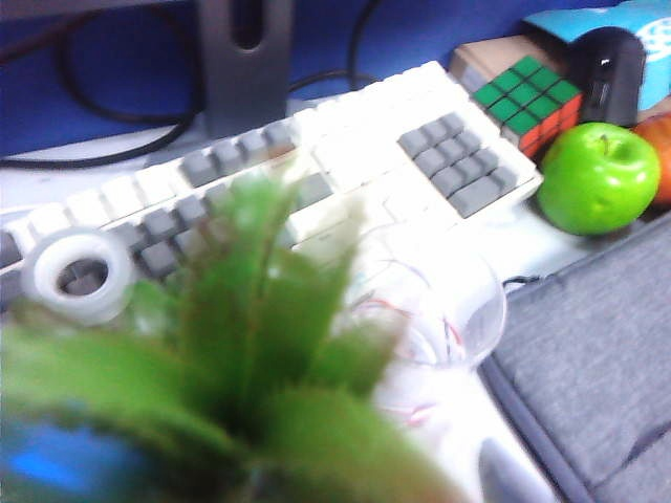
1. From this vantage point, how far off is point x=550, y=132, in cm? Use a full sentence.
The depth of point x=550, y=132 is 35.8cm.
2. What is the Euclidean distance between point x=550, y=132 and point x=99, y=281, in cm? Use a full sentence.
The actual distance between point x=550, y=132 and point x=99, y=281 is close to 31.8cm.
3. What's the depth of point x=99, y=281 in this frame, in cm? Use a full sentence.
Point x=99, y=281 appears at a camera distance of 23.5cm.
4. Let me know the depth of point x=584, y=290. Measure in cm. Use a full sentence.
Point x=584, y=290 sits 29.2cm from the camera.
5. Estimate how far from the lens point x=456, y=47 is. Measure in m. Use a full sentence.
From where the picture was taken, point x=456, y=47 is about 0.478m away.
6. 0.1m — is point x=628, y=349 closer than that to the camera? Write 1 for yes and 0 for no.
0
